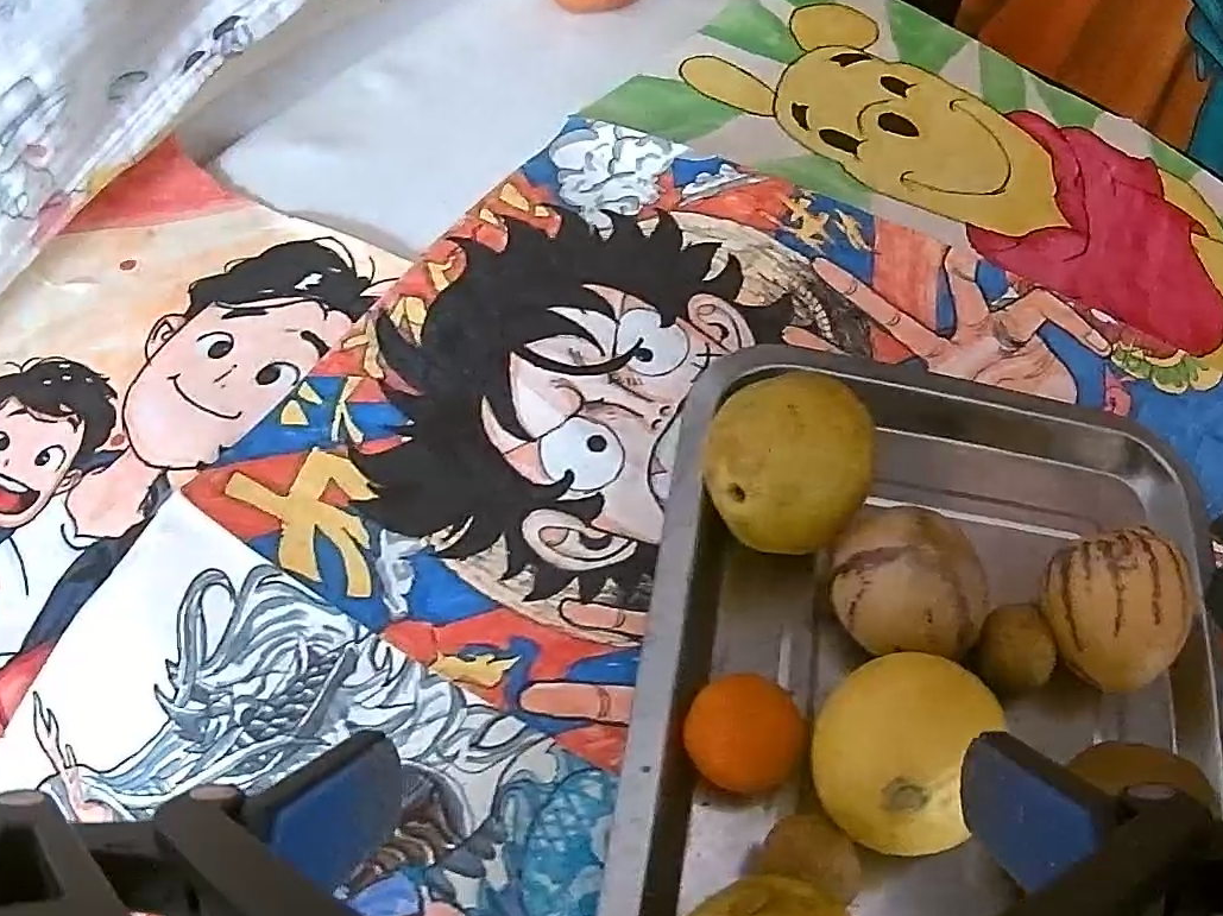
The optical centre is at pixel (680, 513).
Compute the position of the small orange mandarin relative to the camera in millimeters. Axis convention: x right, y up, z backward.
17, -56, -233
